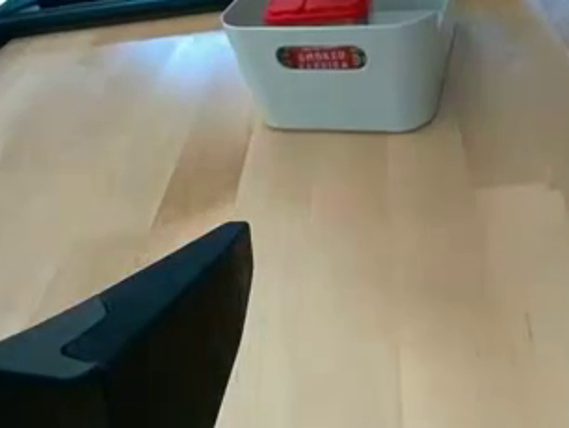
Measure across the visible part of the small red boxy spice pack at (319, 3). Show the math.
Real size ≈ 6.4 cm
Edge pixels: (268, 3), (370, 3)
Apparent size = 370 - 268 = 102 px
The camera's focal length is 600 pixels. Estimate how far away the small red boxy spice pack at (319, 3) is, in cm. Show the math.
Depth = focal length · real size / apparent size = 600 · 6.4 / 102 = 37.6 cm
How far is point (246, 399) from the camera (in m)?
0.254
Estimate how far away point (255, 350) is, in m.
0.273
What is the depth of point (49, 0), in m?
0.639
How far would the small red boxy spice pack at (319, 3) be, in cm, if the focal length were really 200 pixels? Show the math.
Depth = focal length · real size / apparent size = 200 · 6.4 / 102 = 12.5 cm
